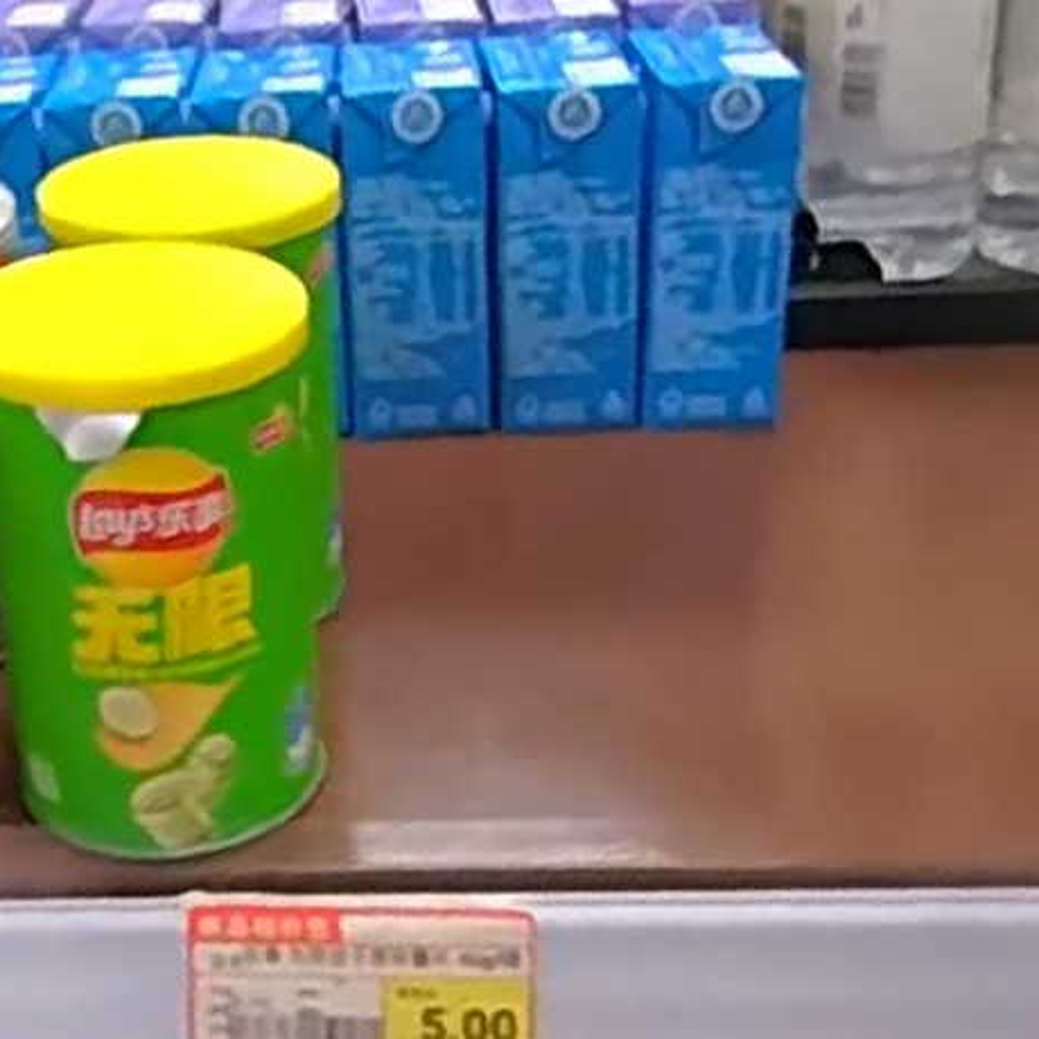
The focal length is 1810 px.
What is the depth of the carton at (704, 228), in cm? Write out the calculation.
Edge pixels: (714, 24), (727, 426)
Real size ~ 12.2 cm
Size in pixels = sqrt((727 - 714)**2 + (426 - 24)**2) = 402 px
Distance from the camera = focal length * real size / size in pixels = 1810 * 12.2 / 402 = 54.9 cm
